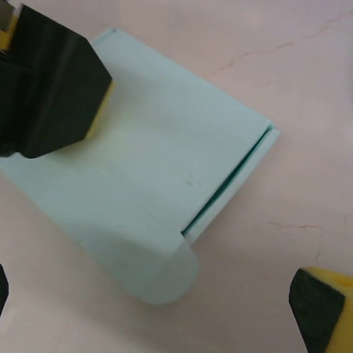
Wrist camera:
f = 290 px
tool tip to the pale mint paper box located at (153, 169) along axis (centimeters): 9.0
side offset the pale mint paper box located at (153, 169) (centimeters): 0.3 right
